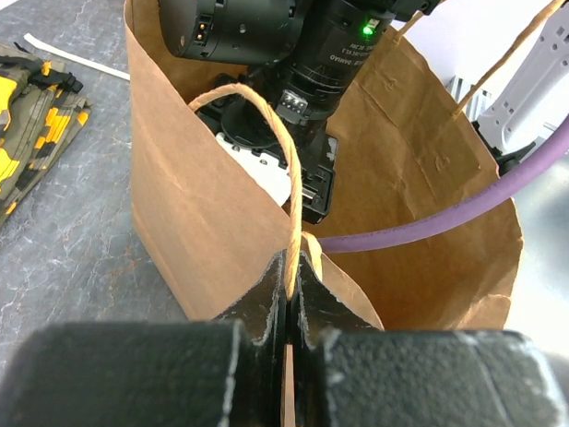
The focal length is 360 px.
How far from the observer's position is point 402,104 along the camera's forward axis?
0.26m

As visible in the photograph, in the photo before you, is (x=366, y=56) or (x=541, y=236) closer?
(x=366, y=56)

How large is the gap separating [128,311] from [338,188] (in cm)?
27.0

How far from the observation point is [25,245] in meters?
0.41

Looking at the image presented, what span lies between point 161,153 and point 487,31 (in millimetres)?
750

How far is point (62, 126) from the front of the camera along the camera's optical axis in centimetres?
47.1

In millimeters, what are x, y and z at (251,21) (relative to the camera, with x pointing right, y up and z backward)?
(-15, 84, -158)

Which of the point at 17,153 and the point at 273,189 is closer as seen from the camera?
the point at 273,189

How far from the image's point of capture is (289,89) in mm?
215

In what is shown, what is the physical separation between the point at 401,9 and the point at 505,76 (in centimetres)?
72.3

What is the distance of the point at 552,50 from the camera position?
0.35 metres

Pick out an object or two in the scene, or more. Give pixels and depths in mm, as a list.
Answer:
- brown paper bag (206, 203): 193 mm

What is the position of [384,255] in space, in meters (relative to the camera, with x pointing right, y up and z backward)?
(0.087, -0.036, -0.314)

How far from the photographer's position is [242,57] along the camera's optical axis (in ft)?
0.57

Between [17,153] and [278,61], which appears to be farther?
[17,153]

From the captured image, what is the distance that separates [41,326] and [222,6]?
1.251ft

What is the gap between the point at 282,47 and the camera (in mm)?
180

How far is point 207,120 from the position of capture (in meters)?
0.24
